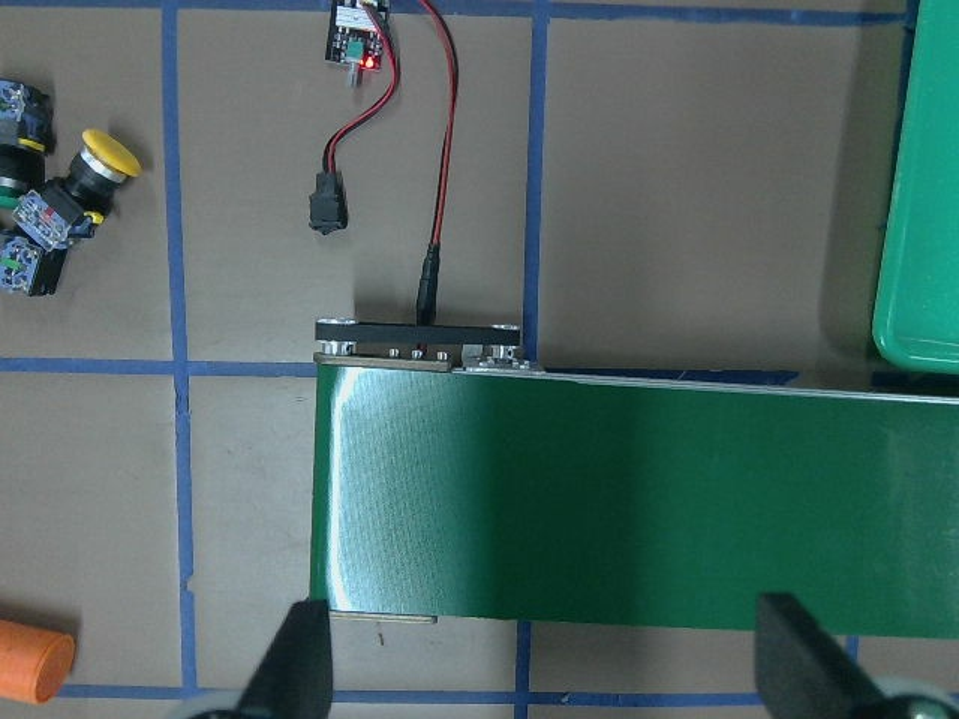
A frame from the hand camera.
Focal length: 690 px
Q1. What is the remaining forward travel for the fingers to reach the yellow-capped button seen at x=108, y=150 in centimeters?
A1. 28.5 centimeters

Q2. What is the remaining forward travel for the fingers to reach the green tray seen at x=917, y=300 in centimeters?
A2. 32.2 centimeters

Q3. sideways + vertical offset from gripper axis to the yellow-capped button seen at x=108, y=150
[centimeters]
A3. 24.6 centimeters to the left, then 15.7 centimeters up

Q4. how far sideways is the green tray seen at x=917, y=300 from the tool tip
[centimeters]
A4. 28.0 centimeters to the right

